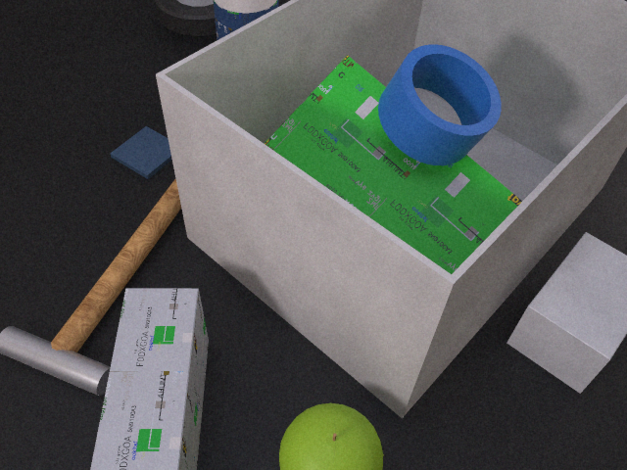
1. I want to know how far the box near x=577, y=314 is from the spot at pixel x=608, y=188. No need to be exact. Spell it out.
twenty-seven centimetres
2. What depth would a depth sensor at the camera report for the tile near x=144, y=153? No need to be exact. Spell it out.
seventy-six centimetres
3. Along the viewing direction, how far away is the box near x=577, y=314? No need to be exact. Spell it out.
fifty-six centimetres
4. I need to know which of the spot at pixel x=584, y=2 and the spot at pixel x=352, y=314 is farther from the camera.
the spot at pixel x=584, y=2
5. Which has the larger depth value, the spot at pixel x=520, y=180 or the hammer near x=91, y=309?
the spot at pixel x=520, y=180
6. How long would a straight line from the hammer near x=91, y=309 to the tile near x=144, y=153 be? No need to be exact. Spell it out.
twenty-three centimetres
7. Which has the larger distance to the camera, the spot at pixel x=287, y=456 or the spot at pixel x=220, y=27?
the spot at pixel x=220, y=27
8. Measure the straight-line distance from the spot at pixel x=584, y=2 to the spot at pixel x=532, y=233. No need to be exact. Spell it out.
twenty-eight centimetres
